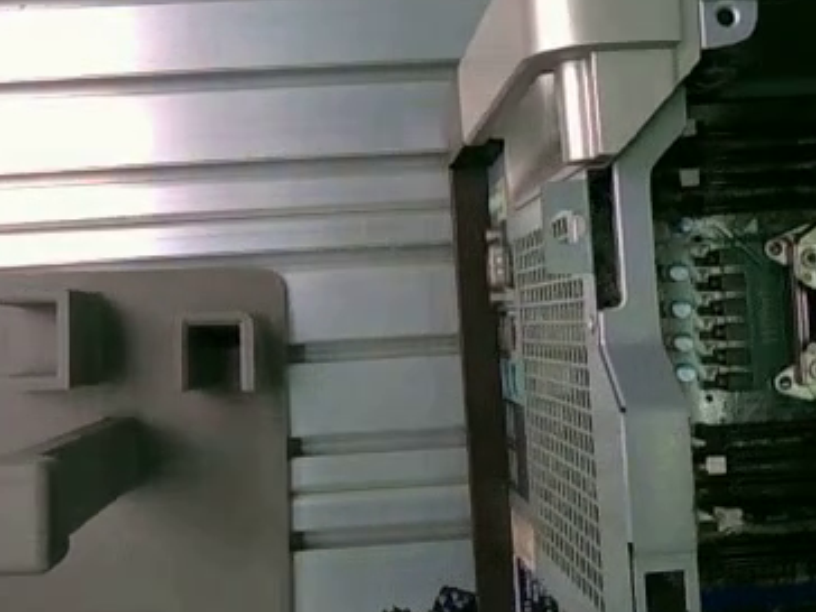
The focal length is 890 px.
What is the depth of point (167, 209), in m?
0.382
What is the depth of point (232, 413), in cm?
37.4
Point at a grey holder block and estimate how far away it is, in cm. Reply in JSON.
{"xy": [16, 505], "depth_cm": 23.2}
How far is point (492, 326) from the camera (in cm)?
36.5
